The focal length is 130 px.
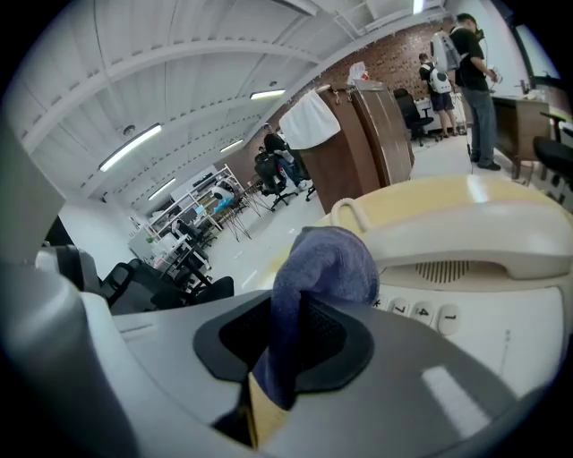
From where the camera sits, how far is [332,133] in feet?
1.708

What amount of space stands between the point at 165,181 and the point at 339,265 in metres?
5.921

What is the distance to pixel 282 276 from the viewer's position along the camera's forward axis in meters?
0.094

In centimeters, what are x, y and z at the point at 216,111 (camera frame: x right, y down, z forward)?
(-178.1, -281.3, 253.2)

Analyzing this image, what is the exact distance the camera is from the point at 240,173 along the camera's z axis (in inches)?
199.72

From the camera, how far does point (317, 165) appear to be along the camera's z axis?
2.610 feet

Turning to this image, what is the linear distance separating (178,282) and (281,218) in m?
1.846

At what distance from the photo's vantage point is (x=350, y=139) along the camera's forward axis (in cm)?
55.7

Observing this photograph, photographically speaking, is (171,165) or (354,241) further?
(171,165)

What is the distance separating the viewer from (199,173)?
14.291 ft

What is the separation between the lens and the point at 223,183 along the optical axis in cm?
234.0

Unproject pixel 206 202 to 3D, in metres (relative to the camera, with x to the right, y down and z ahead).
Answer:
(-2.981, -0.796, 4.471)

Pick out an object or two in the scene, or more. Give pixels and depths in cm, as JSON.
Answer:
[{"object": "blue cloth", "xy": [324, 269], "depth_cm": 9.9}]

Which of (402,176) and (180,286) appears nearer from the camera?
(402,176)

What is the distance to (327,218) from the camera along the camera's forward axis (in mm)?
298

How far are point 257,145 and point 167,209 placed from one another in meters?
4.272

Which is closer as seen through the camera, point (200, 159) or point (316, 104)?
point (316, 104)

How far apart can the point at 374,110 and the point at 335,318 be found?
1.076m
